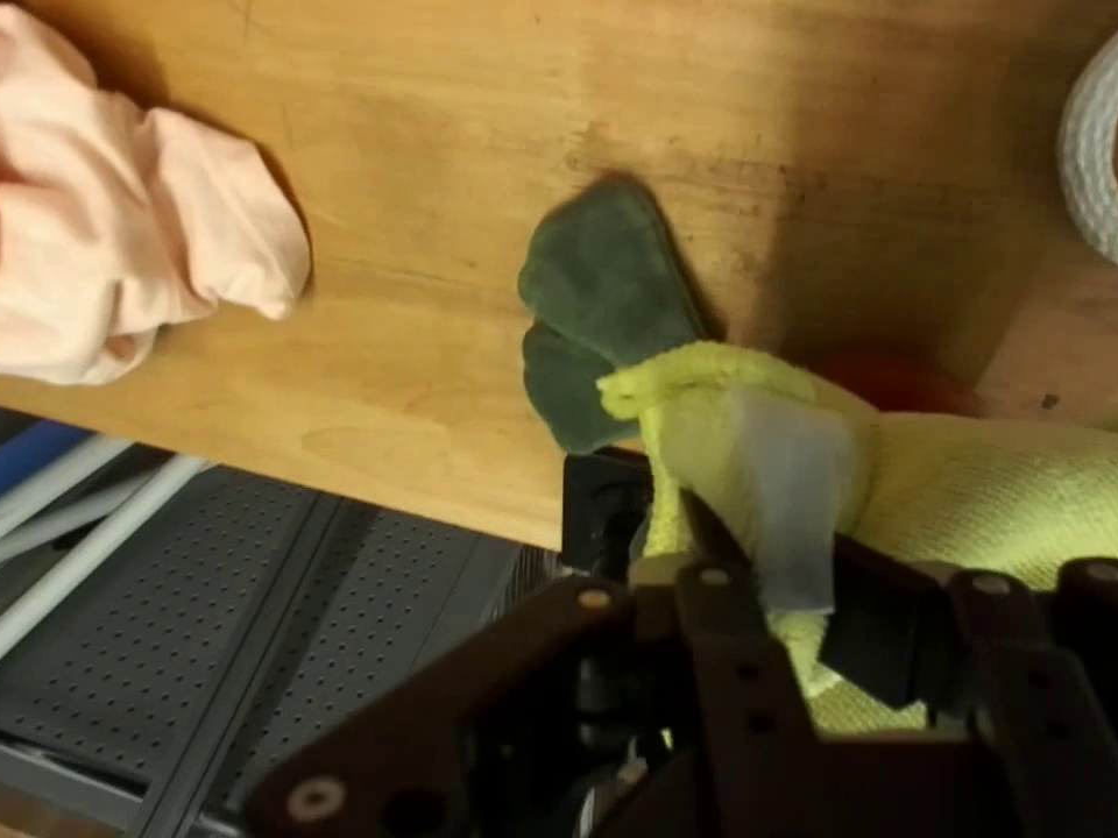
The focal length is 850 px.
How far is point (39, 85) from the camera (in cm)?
29.4
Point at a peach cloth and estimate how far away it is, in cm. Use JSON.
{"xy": [68, 220], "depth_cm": 31.0}
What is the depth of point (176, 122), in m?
0.319
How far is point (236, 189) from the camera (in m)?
0.327
